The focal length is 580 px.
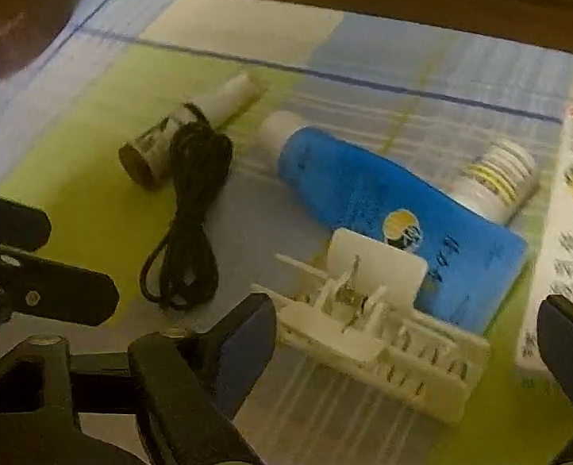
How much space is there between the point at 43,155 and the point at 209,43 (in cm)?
13.0

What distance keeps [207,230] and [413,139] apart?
109 mm

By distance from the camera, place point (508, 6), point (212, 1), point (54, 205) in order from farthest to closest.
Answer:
point (212, 1) → point (54, 205) → point (508, 6)

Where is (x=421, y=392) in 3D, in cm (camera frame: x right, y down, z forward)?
(4.3, 5.4, 18.8)

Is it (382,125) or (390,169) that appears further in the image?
(382,125)

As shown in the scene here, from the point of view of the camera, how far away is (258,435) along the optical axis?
216mm

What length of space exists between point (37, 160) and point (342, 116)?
7.75 inches

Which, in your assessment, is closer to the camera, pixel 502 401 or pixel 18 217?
pixel 502 401

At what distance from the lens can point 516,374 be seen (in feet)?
0.60

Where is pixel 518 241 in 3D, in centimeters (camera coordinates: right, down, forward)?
(8.0, 0.4, 19.4)

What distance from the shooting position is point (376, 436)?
20.2 cm

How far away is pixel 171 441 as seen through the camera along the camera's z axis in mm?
71

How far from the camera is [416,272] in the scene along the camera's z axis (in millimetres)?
185

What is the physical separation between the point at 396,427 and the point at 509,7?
217mm

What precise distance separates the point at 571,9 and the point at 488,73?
0.182 feet

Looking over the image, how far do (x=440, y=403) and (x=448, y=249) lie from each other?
0.192 ft

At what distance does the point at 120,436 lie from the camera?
20.7 cm

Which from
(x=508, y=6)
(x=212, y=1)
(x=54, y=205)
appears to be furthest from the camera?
(x=212, y=1)

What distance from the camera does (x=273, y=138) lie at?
0.890 feet

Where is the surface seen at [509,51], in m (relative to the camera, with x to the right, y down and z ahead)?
(0.119, -0.097, 0.292)

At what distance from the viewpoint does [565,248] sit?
7.63 inches

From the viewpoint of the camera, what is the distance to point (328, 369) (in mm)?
223

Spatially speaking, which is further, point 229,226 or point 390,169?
point 229,226
